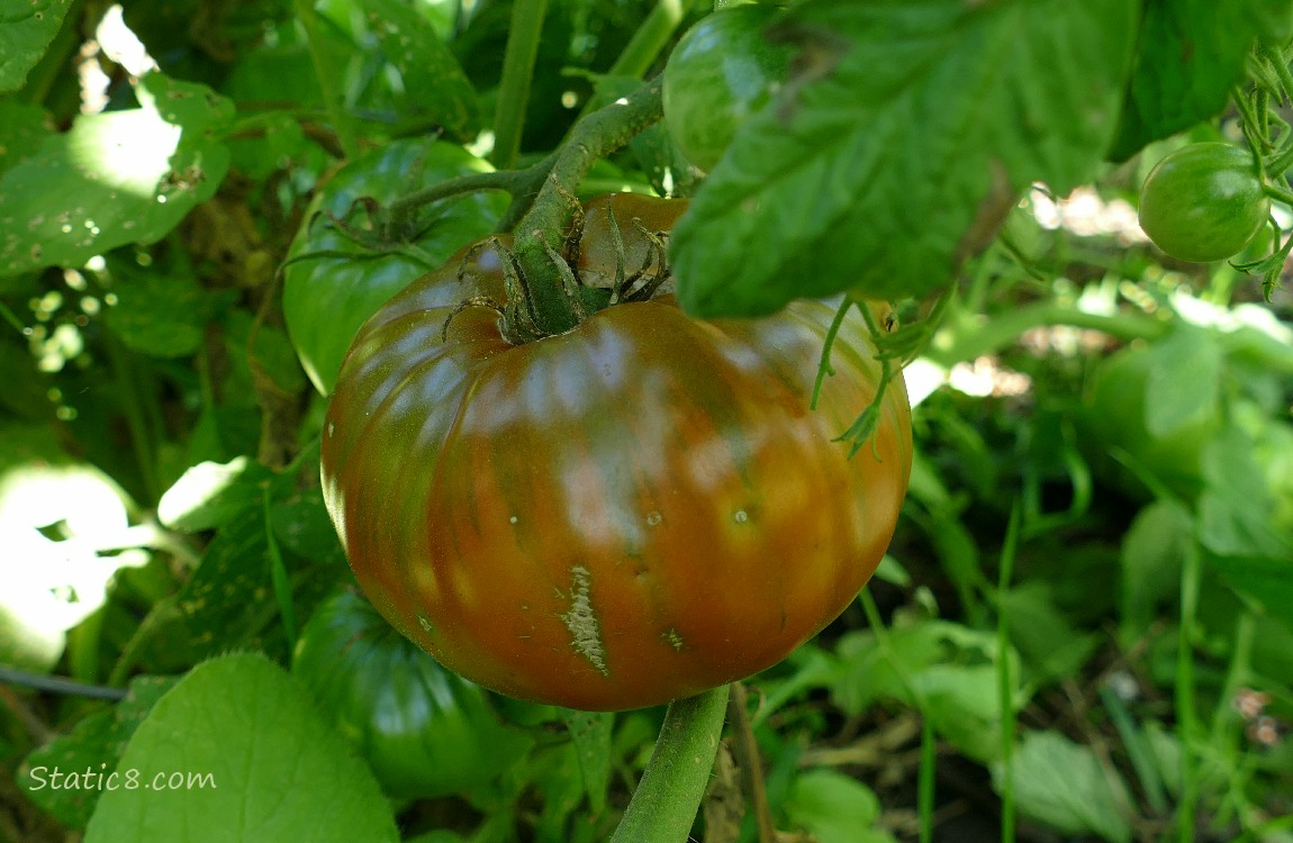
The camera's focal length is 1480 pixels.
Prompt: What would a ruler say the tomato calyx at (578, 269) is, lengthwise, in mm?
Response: Maybe 47 mm.

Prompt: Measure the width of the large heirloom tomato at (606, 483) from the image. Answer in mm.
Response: Probably around 94 mm.

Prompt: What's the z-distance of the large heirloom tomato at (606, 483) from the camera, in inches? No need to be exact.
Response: Its depth is about 9 in.

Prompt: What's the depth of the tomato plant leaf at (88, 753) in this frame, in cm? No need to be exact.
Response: It's 37 cm away.

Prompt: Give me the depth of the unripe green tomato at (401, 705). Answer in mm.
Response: Maybe 330 mm.

